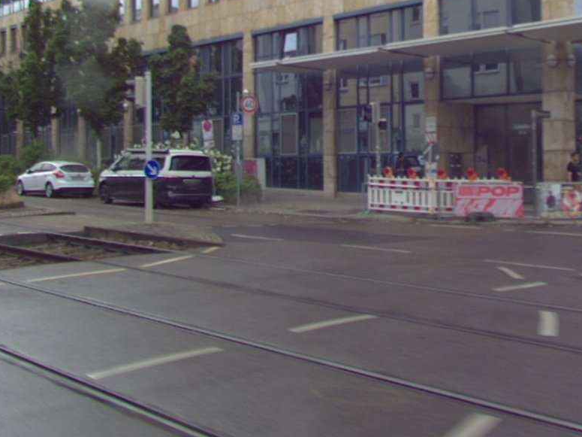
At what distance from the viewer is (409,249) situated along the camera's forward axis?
37.1 ft

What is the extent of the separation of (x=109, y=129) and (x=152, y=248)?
30707 mm

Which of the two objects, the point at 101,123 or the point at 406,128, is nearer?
the point at 406,128

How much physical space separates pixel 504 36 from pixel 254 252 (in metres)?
13.4

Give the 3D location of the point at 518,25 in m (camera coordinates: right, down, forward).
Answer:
(6.18, -5.05, 19.47)

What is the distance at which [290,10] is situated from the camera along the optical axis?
29.5 metres

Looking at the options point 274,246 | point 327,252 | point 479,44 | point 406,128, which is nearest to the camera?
point 327,252

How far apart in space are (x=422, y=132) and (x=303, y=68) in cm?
629

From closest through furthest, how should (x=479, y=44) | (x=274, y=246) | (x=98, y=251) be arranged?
(x=274, y=246)
(x=98, y=251)
(x=479, y=44)

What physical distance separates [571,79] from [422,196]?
252 inches

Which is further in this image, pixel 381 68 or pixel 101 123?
pixel 101 123

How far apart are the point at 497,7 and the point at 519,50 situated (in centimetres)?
162

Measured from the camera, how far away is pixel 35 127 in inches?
1558

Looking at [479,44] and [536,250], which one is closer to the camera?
[536,250]

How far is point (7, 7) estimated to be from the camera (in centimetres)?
4996

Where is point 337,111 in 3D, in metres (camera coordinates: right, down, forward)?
(1.78, -3.91, 28.05)

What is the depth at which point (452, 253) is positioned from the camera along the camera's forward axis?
11.0 metres

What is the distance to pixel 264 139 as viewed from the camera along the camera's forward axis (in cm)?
3163

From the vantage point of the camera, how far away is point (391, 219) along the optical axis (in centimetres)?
1929

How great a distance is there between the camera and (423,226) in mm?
16778

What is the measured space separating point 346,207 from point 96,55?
16660 millimetres

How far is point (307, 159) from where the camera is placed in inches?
1153

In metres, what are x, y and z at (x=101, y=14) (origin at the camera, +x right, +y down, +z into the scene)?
(-8.42, -8.86, 34.03)
